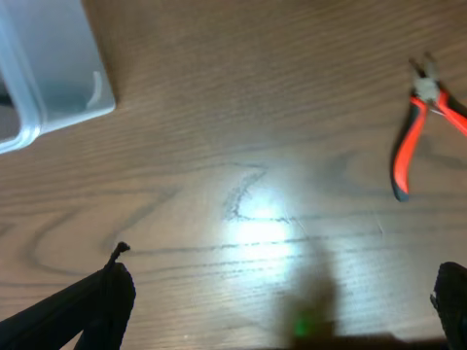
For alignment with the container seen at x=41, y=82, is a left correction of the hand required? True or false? True.
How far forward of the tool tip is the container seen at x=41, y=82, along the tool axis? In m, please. 0.122 m.
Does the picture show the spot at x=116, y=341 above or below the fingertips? Below.
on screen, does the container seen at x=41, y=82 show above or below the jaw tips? Above.
